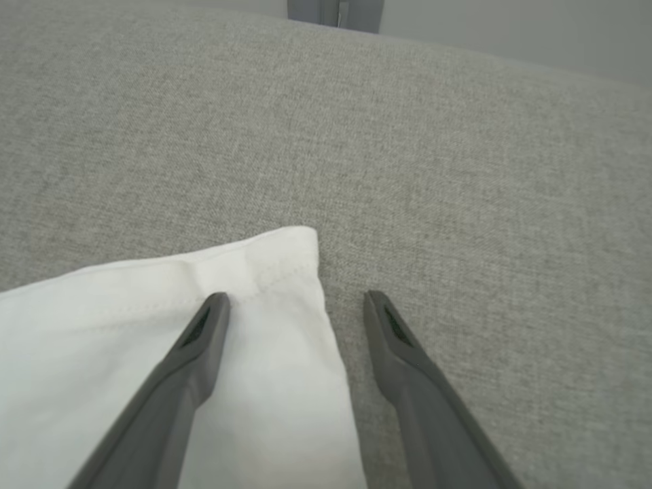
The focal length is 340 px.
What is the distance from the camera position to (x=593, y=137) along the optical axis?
16.3cm

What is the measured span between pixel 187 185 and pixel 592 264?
16.6 cm

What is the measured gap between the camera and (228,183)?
14.1 centimetres

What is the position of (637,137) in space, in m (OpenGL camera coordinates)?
(0.143, 0.049, -0.166)

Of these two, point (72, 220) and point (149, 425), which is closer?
point (149, 425)

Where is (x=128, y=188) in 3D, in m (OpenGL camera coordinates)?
(-0.086, 0.025, -0.139)

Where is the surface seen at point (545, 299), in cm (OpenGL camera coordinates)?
(8.1, -2.1, -12.9)

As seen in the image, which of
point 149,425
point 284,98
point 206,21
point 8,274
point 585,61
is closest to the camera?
point 149,425

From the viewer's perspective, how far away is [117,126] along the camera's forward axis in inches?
6.06

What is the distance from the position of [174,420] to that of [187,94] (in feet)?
0.509

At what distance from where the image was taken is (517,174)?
0.499ft

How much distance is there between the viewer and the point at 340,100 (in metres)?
0.166

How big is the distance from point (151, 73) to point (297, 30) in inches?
3.10

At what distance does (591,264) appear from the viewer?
0.137 m

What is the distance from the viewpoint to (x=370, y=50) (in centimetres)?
17.8

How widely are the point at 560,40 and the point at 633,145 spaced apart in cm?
31.2

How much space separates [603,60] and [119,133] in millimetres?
492

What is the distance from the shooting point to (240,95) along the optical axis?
0.542 ft

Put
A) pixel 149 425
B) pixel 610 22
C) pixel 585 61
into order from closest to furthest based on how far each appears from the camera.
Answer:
1. pixel 149 425
2. pixel 610 22
3. pixel 585 61

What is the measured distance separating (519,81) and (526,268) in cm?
9.9

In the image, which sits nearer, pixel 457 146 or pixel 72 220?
pixel 72 220

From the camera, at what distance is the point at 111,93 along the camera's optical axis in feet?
0.534
